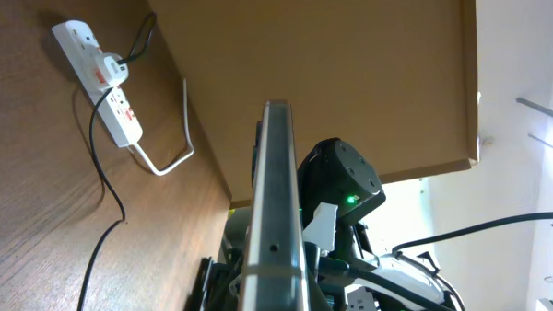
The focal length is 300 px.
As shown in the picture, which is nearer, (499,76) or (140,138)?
(140,138)

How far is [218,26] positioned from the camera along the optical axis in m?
0.820

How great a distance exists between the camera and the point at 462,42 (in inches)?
30.55

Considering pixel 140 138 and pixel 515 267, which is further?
pixel 515 267

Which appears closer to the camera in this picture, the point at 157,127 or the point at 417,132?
the point at 157,127

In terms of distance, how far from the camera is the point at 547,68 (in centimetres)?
246.7

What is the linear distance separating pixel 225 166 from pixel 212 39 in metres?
0.405

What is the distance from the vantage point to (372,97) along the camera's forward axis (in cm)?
85.8

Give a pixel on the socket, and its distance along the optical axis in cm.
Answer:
(102, 72), 45.5 cm

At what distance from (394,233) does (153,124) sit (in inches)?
130.30

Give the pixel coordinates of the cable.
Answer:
[118, 201]

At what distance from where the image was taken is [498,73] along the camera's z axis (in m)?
2.529

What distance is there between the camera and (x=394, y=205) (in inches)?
127.80

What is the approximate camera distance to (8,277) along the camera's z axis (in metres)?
0.302

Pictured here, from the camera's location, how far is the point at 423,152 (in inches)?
36.16

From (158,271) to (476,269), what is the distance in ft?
12.923

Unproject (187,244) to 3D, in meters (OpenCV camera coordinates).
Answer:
(-0.202, 0.202, 0.675)

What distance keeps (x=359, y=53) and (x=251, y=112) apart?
0.353 meters

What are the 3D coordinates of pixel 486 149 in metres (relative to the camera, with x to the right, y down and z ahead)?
(1.997, -0.057, 2.825)
